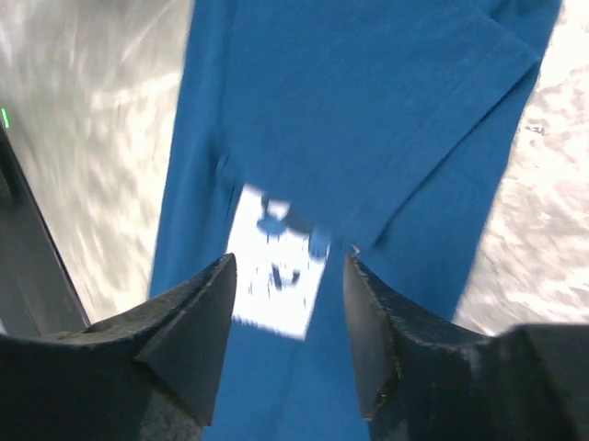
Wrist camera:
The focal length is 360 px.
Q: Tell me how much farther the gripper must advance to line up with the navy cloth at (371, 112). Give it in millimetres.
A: 130 mm.
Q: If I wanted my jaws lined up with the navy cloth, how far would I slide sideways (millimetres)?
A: Right by 51 mm.
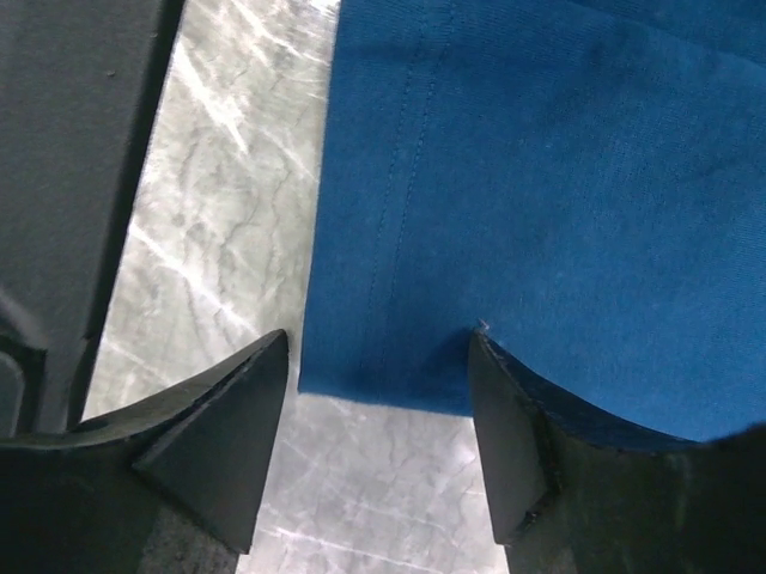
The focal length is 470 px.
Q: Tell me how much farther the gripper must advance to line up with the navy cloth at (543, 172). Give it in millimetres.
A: 31 mm.
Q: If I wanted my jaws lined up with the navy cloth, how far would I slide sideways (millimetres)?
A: Right by 49 mm.
